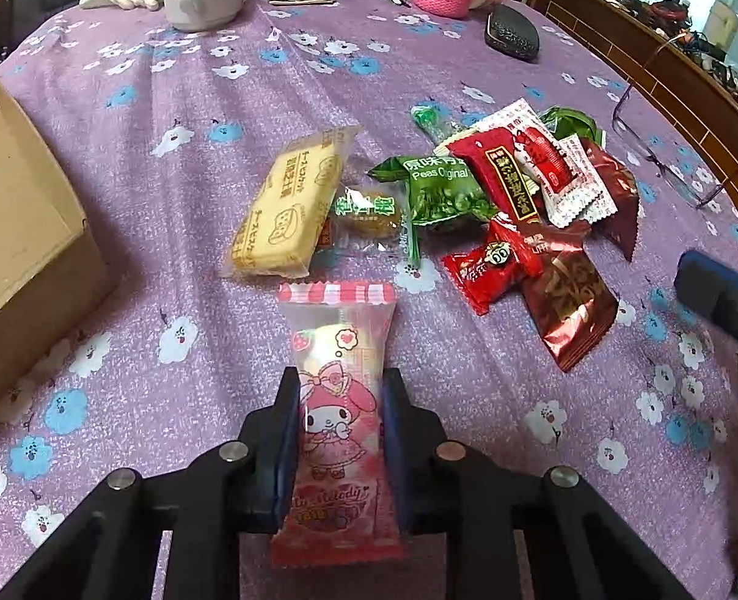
1. Find the depth of point (336, 453).
105 millimeters from the camera.
2. depth of the pink cartoon-print plastic snack packet
The pink cartoon-print plastic snack packet sits about 109 millimeters away.
3. Give a pixel on a yellow biscuit pack, and its distance along the optical axis in mm.
(286, 202), 150 millimeters
4. Which of these is closer to the viewer: point (457, 161) or point (181, 406)?
Point (181, 406) is closest.
